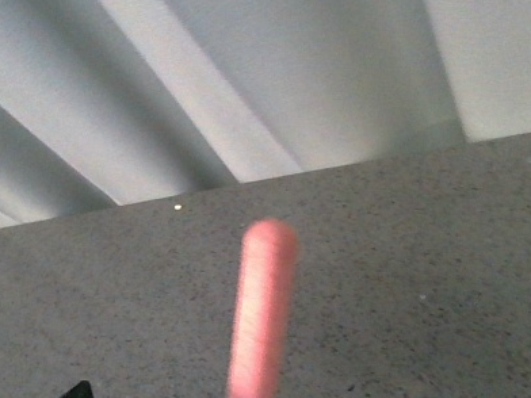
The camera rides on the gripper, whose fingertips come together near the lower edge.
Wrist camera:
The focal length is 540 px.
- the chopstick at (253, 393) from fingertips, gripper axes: Left by 8 millimeters, up by 1 millimeter and back by 0 millimeters
